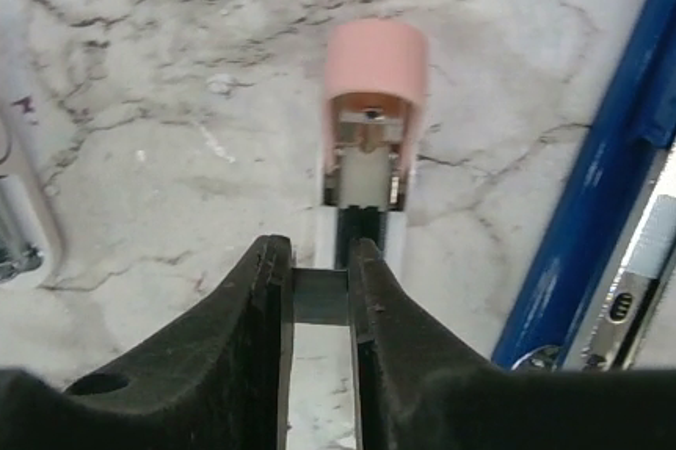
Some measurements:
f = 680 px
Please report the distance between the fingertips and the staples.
0.5 inches
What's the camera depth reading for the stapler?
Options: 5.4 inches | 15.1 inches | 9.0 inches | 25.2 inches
5.4 inches
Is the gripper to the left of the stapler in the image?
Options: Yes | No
Yes
